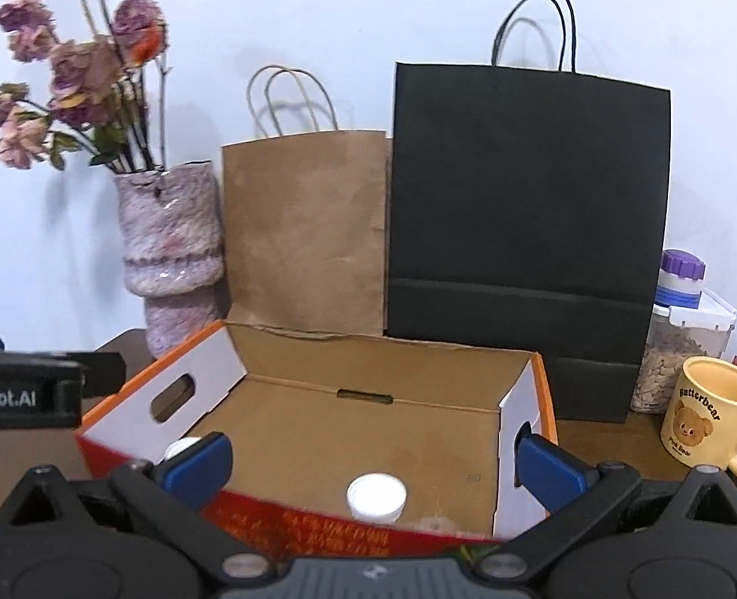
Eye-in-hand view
depth excess of the surface at (425, 326) over the surface at (549, 217) = 6 cm
depth excess of the surface at (93, 193) over the surface at (9, 441) = 27 cm
depth reading for the surface at (434, 448) = 36 cm
the surface at (353, 396) depth from viewpoint = 44 cm
